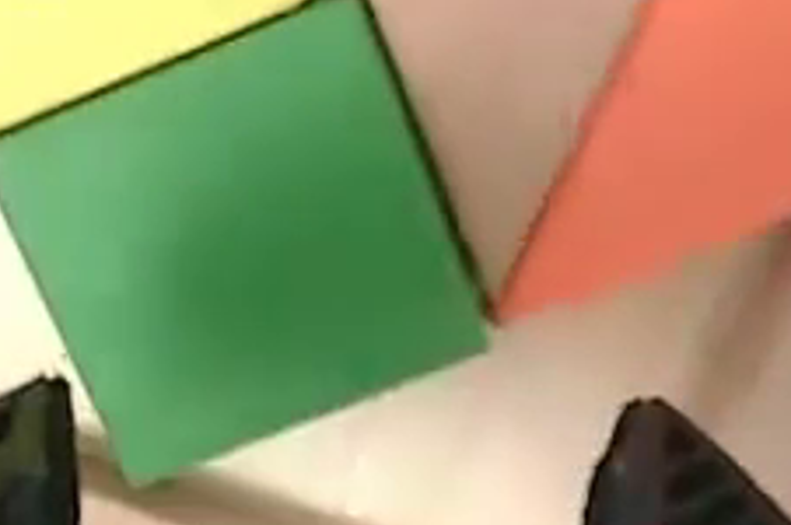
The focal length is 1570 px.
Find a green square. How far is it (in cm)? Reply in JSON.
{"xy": [229, 222], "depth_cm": 14.2}
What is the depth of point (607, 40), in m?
0.14
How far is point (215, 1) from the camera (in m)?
0.14
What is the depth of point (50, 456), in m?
0.12
